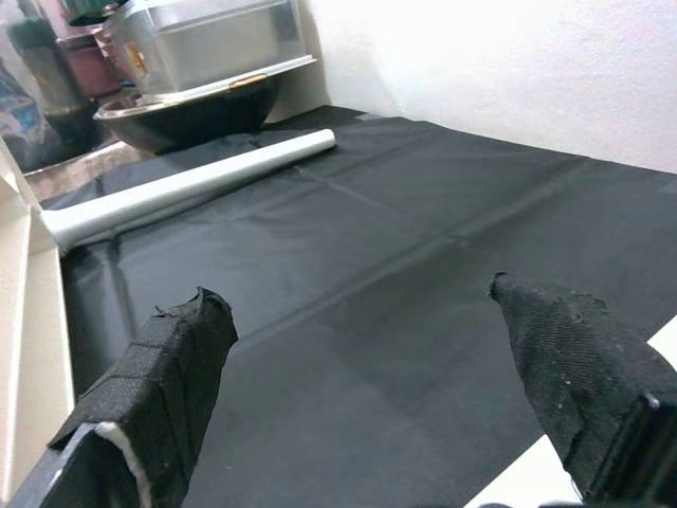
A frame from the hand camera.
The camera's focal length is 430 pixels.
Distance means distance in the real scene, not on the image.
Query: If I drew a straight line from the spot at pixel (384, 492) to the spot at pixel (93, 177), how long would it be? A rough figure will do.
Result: It comes to 948 mm.
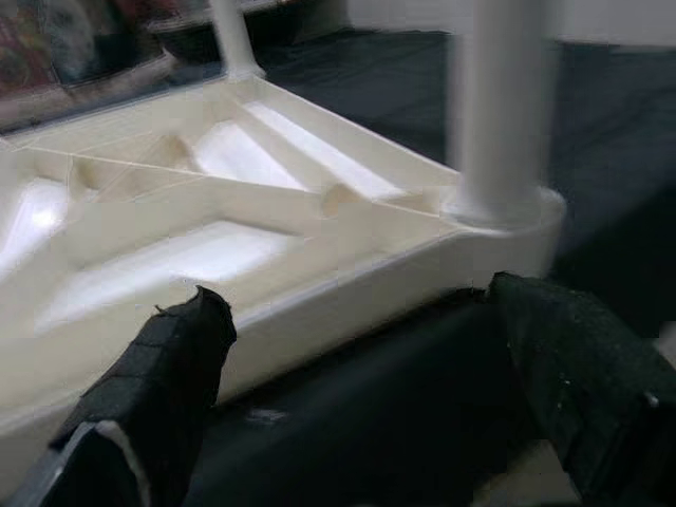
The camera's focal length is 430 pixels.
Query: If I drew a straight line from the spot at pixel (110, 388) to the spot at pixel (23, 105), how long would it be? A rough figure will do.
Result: It comes to 1082 mm.
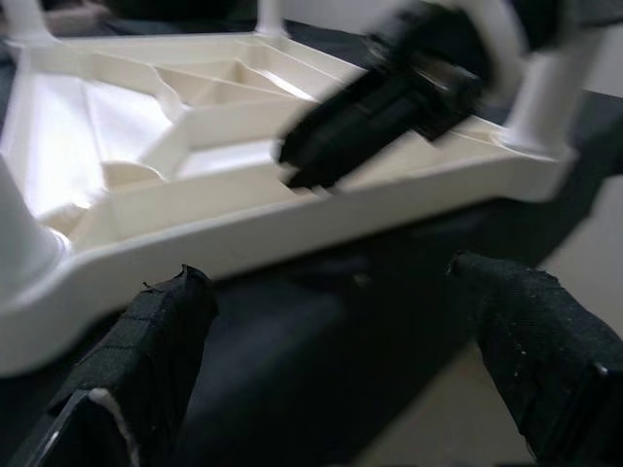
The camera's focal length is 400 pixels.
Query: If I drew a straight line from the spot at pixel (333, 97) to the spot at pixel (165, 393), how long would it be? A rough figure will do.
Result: It comes to 150 mm.
